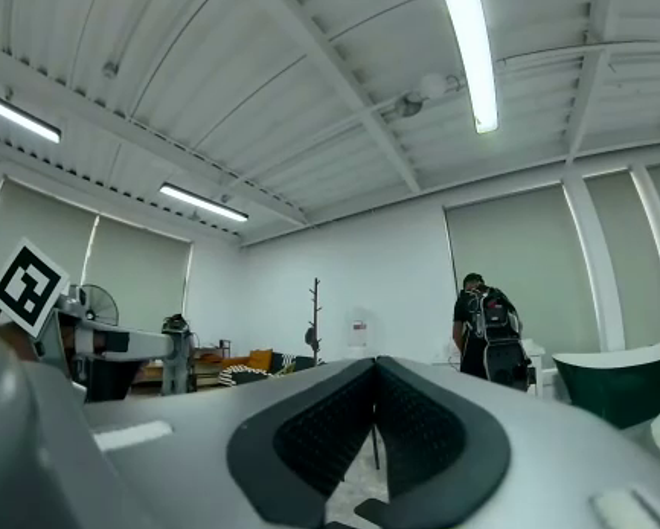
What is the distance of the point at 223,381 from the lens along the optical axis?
3.42 m

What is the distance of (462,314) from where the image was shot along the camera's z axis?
5.428 feet

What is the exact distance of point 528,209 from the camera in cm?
209.3

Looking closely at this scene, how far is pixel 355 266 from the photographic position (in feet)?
10.80

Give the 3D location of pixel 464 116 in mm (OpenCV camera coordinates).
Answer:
(1214, -1387, 1661)

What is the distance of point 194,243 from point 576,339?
5.86 m

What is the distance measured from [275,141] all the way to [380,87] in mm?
1170

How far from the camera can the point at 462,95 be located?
1.44 m

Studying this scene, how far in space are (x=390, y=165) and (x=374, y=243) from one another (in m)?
1.11

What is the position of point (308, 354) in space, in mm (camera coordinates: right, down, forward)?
(-345, 1364, 3456)

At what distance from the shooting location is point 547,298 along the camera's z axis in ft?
6.03

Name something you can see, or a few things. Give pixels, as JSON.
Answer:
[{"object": "standing person", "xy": [482, 330]}, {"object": "dark bathtub", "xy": [640, 381]}]

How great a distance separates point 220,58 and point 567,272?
383.4 cm

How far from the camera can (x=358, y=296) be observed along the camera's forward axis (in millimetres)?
3157

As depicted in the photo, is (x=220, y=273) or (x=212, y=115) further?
(x=220, y=273)

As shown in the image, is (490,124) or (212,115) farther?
(212,115)

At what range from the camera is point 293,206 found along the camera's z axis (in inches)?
139.75

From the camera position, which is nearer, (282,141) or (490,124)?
(490,124)
